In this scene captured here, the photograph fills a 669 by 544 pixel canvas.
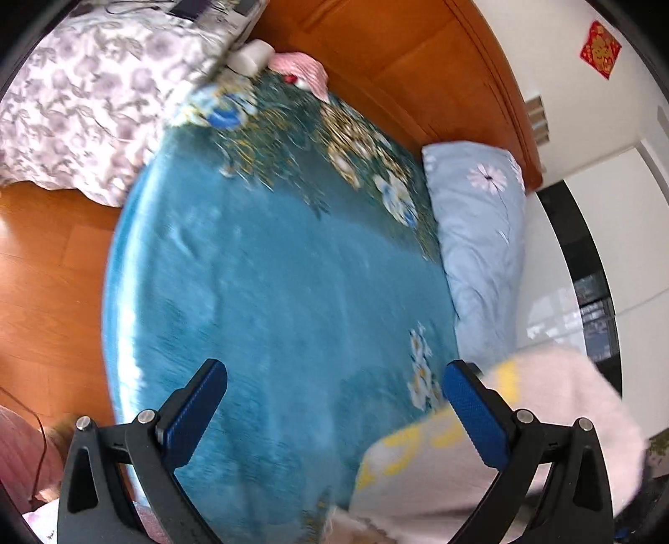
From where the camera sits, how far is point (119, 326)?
0.558 ft

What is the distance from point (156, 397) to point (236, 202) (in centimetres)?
23.4

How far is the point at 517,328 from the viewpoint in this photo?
136.8 cm

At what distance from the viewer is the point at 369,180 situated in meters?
0.567

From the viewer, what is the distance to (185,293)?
0.710 ft

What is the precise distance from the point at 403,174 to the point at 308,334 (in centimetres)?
63.4

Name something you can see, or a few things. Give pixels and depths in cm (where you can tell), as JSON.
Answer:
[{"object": "teal floral blanket", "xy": [272, 284], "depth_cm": 29.2}, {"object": "light blue floral pillow", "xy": [481, 234], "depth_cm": 71.6}, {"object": "fuzzy pale pink garment", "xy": [563, 388]}, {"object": "purple floral quilt", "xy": [84, 104]}, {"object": "orange wooden headboard", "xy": [397, 62]}]

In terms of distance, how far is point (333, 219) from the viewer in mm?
414

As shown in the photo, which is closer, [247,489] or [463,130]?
[247,489]

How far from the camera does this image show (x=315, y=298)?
33.4cm

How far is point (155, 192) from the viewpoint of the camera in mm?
217

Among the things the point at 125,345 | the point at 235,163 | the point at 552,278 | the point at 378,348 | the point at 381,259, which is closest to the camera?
the point at 125,345

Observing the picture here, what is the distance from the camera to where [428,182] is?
824 mm

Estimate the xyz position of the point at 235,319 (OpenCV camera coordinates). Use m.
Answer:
(-0.099, 0.032, 0.246)

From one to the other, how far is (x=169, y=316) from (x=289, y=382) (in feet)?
0.474

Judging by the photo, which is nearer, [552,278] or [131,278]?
[131,278]

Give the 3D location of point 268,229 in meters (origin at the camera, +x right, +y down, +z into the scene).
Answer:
(-0.082, -0.074, 0.311)

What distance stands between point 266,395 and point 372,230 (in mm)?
369
